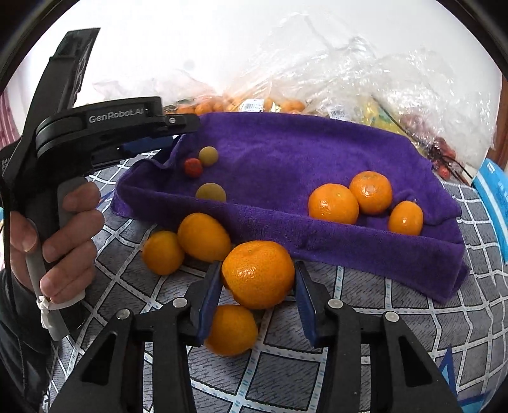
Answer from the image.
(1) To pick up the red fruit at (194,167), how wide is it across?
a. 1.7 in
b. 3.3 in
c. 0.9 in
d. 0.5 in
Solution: c. 0.9 in
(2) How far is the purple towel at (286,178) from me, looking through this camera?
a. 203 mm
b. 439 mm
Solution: a. 203 mm
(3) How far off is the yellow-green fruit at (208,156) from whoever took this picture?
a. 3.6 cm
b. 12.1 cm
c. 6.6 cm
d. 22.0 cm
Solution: d. 22.0 cm
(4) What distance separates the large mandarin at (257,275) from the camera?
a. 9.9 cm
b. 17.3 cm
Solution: a. 9.9 cm
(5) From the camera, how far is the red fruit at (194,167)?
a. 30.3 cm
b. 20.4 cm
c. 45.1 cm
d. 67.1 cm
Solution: b. 20.4 cm
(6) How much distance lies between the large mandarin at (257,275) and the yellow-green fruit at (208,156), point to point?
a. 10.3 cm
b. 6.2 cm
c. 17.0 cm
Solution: c. 17.0 cm
